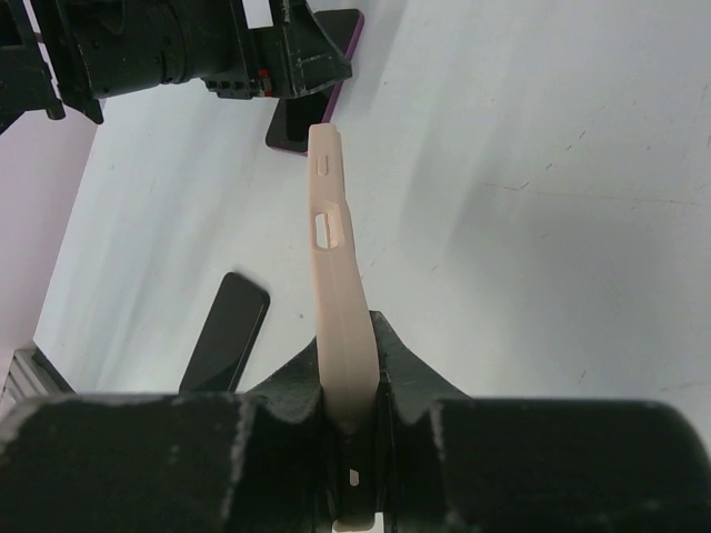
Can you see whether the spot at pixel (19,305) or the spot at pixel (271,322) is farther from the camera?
The spot at pixel (19,305)
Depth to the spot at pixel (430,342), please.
Roughly 31.3 cm
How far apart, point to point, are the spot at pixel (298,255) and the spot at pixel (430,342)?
Roughly 15.6 cm
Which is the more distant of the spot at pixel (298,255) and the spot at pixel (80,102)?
The spot at pixel (298,255)
